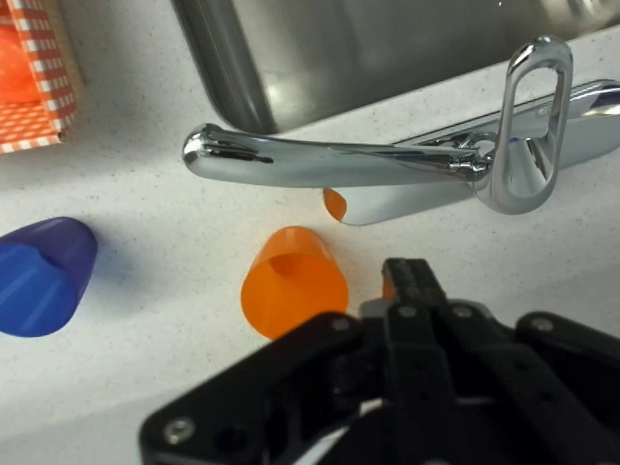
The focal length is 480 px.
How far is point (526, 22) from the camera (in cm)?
40.2
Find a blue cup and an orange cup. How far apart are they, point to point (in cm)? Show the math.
Blue cup: at (22, 287), depth ≈ 33.5 cm
Orange cup: at (293, 287), depth ≈ 37.3 cm
Gap across the image ≈ 18.6 cm
Depth gap = 37.3 - 33.5 = 3.8 cm
Straight-line distance = √(gap across the image² + depth gap²) = √(18.6² + 3.8²) = 19.0 cm
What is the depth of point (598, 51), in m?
0.37
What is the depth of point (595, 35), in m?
0.36
